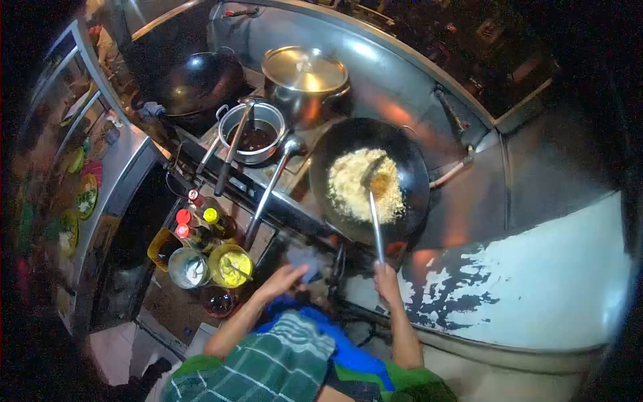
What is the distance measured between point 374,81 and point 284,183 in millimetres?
552

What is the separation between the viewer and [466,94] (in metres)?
0.589

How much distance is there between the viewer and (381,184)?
2.506 ft

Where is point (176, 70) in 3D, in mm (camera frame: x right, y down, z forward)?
(-704, -651, 620)

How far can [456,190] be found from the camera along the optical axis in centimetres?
74.8

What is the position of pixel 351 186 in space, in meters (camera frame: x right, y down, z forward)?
(0.102, -0.081, 0.782)

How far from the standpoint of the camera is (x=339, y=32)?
2.062 feet

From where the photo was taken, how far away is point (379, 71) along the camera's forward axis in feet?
2.231

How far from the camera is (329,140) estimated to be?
770 mm

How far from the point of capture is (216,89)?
0.706 meters

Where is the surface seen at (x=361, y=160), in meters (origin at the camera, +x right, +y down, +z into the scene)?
(0.146, -0.185, 0.784)

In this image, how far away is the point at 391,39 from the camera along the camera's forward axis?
58.0 centimetres

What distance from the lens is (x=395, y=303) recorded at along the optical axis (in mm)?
466

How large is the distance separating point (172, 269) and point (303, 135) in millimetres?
651

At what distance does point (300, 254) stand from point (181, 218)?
0.385m

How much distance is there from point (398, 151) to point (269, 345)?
80.2 cm

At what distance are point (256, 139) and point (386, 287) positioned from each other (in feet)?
2.104
